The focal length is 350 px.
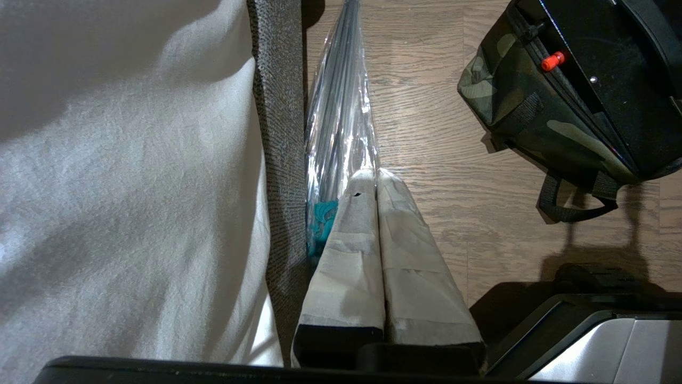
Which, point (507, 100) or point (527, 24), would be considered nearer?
point (527, 24)

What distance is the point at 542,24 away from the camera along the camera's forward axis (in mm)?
424

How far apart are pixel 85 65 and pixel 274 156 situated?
20.1 centimetres

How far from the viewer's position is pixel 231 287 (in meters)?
0.18

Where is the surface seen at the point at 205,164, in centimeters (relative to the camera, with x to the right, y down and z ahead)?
(-6.4, -1.6, 16.5)

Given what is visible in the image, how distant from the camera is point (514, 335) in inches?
16.04

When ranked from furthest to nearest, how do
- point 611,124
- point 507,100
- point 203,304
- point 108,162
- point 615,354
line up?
point 507,100, point 611,124, point 615,354, point 203,304, point 108,162

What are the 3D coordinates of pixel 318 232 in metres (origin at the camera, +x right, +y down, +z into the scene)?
(-0.032, 0.050, 0.508)

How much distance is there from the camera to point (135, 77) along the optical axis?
5.03 inches

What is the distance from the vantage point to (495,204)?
577 mm

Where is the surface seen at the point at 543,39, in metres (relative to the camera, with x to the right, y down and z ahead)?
(0.258, -0.203, 0.436)

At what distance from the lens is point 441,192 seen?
1.911 ft

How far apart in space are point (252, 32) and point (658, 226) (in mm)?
680

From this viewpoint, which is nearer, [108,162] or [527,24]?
[108,162]

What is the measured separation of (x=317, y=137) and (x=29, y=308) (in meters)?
0.48

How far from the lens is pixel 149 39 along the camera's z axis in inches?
5.36

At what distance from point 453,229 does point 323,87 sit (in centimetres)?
32.0

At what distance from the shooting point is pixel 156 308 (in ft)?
0.41

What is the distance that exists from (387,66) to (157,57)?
49.7cm

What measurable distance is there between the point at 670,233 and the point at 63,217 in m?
0.77

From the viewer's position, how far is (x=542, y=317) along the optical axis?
38.7 cm

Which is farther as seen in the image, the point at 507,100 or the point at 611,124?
the point at 507,100

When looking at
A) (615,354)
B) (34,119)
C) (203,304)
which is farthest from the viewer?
(615,354)
